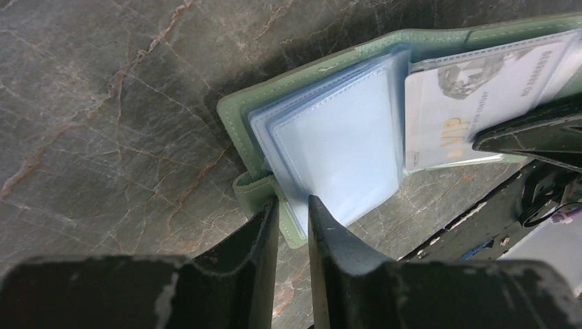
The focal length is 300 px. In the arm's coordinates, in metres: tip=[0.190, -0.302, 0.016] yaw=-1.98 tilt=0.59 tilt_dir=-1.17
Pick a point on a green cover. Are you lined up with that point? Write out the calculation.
Green cover: at (255, 185)
Spot straight below the gripper: (292, 202)
Error right in the picture ≈ -0.018 m
Error up in the picture ≈ 0.015 m
Picture right, in the arm's axes = (cos(yaw), sin(yaw)) = (cos(-1.98), sin(-1.98)) = (-0.398, -0.917)
Picture up, in the arm's axes = (-sin(yaw), cos(yaw)) = (0.917, -0.398)
Move = error right × picture right + error up × picture up = -0.018 × (-0.398, -0.917) + 0.015 × (0.917, -0.398) = (0.021, 0.011) m
Target = tip + move = (0.190, -0.302) + (0.021, 0.011) = (0.211, -0.291) m
Length of the move = √(0.021² + 0.011²) = 0.024 m
Lined up (within 0.02 m)? 0.024 ≥ 0.02, so no
